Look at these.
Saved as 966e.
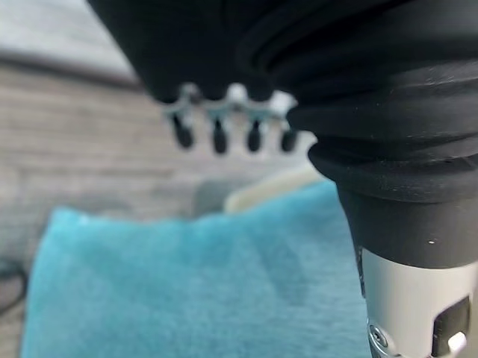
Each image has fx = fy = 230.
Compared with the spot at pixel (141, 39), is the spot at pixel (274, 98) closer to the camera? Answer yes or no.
no

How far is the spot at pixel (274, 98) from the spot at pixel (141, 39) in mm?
97 millimeters

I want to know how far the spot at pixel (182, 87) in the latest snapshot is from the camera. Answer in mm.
107 millimeters

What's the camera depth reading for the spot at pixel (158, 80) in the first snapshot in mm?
99 millimeters

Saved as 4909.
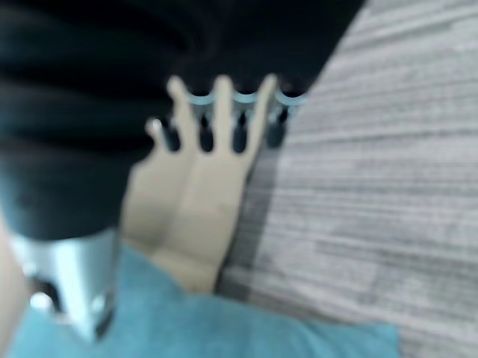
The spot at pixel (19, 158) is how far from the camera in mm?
63 millimeters

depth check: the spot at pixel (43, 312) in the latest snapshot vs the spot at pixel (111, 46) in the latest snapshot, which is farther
the spot at pixel (43, 312) in the latest snapshot

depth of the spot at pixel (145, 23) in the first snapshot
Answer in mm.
71 millimeters

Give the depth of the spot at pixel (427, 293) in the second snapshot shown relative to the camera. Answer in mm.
288 millimeters

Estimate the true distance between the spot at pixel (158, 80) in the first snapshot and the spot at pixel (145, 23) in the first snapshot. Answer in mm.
30 millimeters

